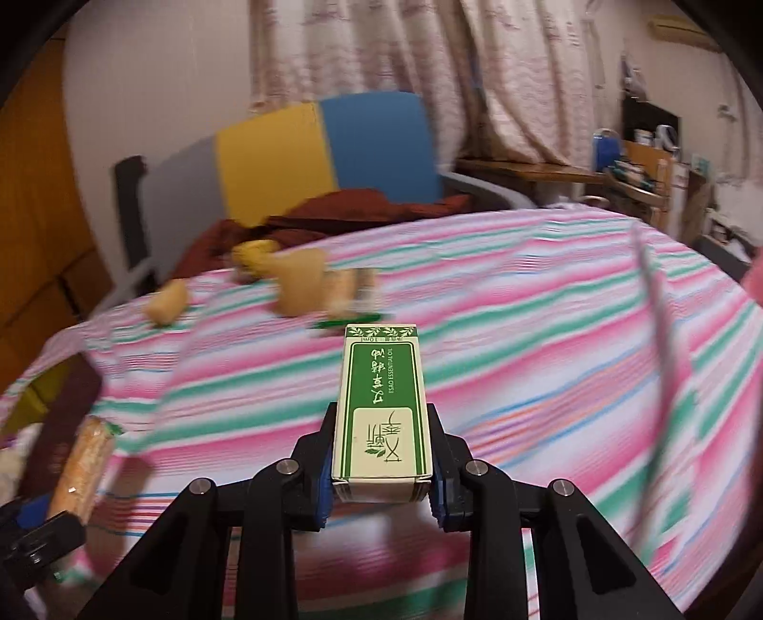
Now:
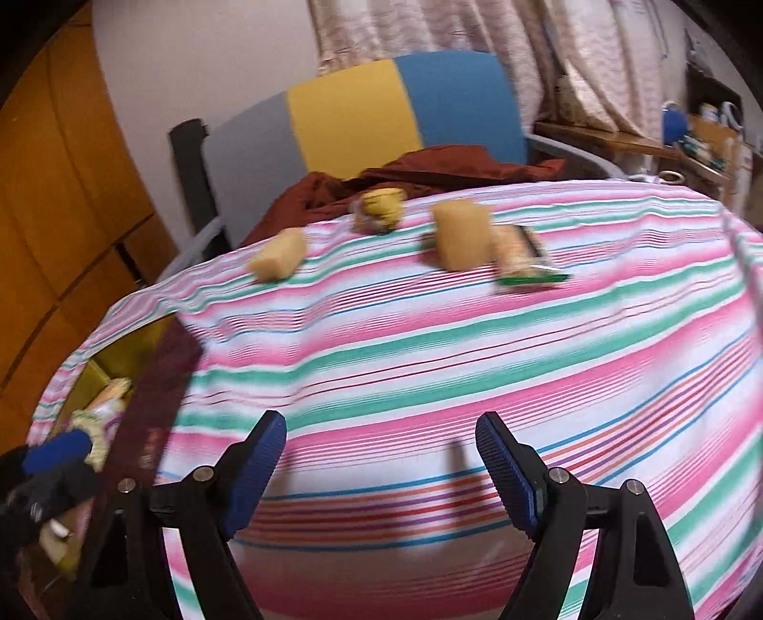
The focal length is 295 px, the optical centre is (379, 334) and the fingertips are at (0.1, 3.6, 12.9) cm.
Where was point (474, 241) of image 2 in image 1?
[304, 290]
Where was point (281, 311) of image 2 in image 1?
[160, 353]
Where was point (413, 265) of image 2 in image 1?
[262, 313]
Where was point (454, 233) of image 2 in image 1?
[288, 283]
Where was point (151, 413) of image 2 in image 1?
[60, 430]
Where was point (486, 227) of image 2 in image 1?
[319, 275]
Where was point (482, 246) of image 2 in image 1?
[314, 294]
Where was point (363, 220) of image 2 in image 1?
[238, 270]
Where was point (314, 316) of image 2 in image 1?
[180, 358]
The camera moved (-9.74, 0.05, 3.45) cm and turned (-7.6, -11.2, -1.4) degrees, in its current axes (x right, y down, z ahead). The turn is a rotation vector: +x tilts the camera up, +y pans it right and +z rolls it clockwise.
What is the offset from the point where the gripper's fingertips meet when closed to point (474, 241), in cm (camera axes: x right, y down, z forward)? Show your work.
Same point in image 1: (304, 290)
Lens distortion: too large to triangulate
Depth by eye ≈ 23.4 cm
Right of the camera ≈ 8.2 cm
Down from the camera ≈ -7.9 cm
From the fingertips = (right, down, depth) − fingertips = (8.2, -7.9, 23.4) − (0.1, 3.6, 12.9) = (8.1, -11.5, 10.5) cm
Between the fingers? no
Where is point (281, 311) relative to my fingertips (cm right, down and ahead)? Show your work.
Same point in image 1: (160, 353)
Lens distortion: too large to triangulate
Depth by eye ≈ 27.6 cm
Right of the camera ≈ -9.6 cm
Down from the camera ≈ -2.3 cm
From the fingertips = (right, down, depth) − fingertips = (-9.6, -2.3, 27.6) − (0.1, 3.6, 12.9) = (-9.7, -5.9, 14.7) cm
Between the fingers? no
